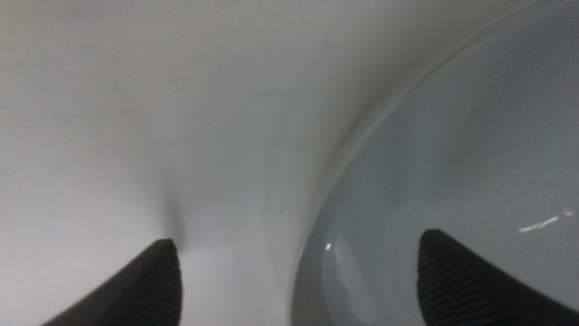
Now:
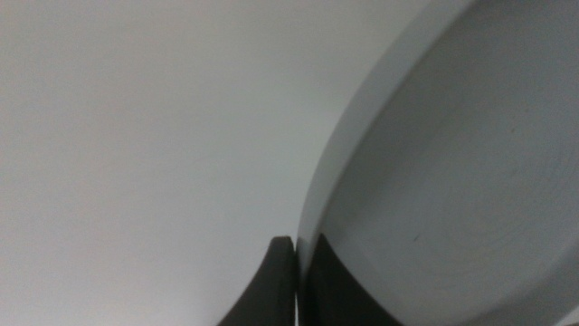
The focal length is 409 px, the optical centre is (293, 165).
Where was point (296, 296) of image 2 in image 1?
on the gripper
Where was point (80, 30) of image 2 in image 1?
out of view
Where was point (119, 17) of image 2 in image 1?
out of view
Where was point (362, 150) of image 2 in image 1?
moved
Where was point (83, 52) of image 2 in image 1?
out of view
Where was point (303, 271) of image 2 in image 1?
on the gripper
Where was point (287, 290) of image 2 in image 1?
on the gripper
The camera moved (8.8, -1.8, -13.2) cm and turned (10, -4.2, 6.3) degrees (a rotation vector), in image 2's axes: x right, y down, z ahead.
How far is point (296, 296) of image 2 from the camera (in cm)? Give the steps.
In image 1: it moves with the camera, so can't triangulate
Depth by eye ~ 10.4 cm
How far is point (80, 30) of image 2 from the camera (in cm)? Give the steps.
In image 1: out of view, so can't triangulate
Depth by eye ~ 20.9 cm
